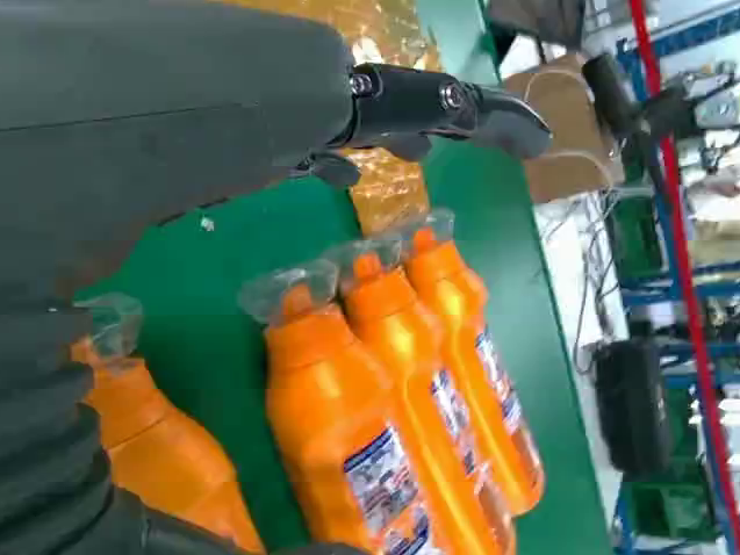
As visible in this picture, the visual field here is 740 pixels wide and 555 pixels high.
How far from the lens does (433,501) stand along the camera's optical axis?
0.34 meters

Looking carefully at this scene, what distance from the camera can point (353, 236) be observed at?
0.43m

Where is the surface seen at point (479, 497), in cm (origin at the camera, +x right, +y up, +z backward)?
(8.4, -16.8, -37.0)

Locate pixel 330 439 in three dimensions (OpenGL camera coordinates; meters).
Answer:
(-0.021, -0.091, -0.284)

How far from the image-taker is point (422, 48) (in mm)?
552

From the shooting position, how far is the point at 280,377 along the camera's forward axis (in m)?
0.29

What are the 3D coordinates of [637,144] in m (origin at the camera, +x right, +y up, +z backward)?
(0.415, 0.207, -0.730)

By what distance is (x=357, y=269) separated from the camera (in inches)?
13.90

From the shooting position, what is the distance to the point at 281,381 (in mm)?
294

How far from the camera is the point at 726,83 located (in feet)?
10.16

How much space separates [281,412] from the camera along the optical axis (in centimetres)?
29.2

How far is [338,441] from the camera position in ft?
0.94
